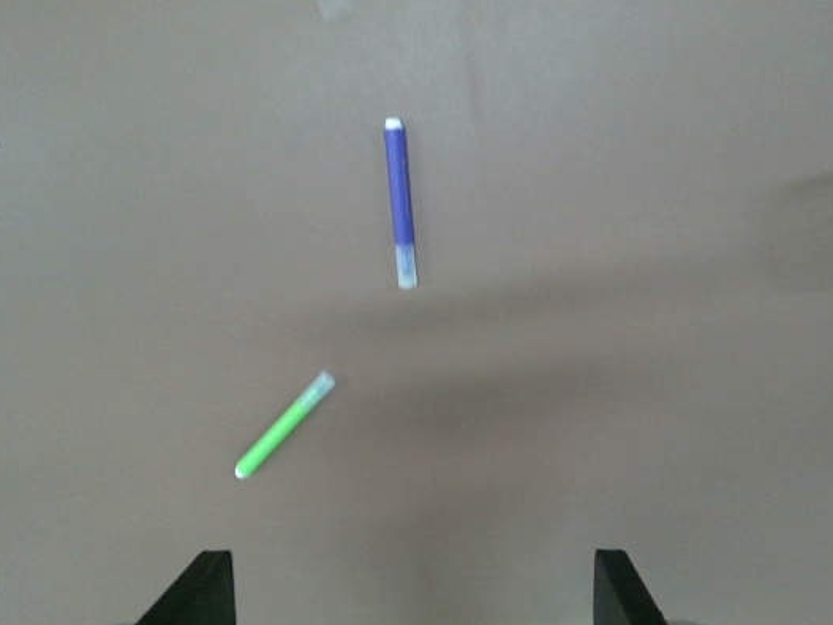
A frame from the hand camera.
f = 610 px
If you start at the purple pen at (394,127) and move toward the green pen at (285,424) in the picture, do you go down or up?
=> down
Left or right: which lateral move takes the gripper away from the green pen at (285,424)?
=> right
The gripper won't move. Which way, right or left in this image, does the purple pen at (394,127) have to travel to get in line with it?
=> right
